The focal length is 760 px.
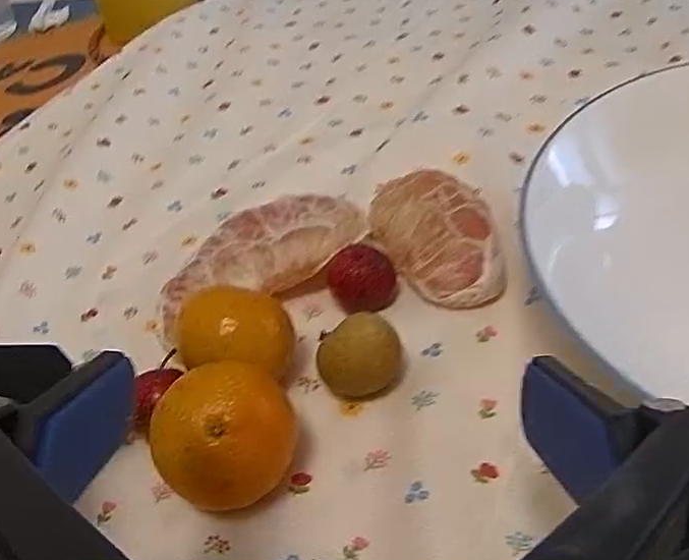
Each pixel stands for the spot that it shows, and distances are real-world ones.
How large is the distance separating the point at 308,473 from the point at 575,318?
0.299 ft

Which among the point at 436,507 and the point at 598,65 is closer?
the point at 436,507

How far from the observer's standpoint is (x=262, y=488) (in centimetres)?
20.9

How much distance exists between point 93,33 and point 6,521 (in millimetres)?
584

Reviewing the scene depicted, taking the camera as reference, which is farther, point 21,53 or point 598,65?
point 21,53

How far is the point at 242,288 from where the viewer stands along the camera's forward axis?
0.251 metres

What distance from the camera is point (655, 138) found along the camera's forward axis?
280mm

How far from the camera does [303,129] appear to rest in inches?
15.13

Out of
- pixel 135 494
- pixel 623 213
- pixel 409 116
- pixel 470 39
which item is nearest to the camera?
pixel 135 494

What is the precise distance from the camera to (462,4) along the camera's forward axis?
1.567 feet

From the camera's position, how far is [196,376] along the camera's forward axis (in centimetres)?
21.5

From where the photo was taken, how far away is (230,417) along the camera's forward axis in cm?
20.4

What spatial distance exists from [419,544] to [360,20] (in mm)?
376

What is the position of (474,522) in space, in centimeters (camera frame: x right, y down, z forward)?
(3.6, 6.8, 20.1)

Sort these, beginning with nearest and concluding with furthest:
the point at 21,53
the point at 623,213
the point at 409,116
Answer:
1. the point at 623,213
2. the point at 409,116
3. the point at 21,53

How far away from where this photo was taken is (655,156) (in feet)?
0.914

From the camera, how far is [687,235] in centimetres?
26.0

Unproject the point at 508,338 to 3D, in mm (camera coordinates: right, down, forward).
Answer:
(55, 20, 251)

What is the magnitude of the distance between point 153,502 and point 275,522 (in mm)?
41

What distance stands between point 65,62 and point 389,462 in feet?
1.503

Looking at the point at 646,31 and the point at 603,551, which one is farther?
the point at 646,31

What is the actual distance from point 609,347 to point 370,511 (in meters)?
0.082

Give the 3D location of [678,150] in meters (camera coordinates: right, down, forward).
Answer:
(0.134, -0.049, 0.280)
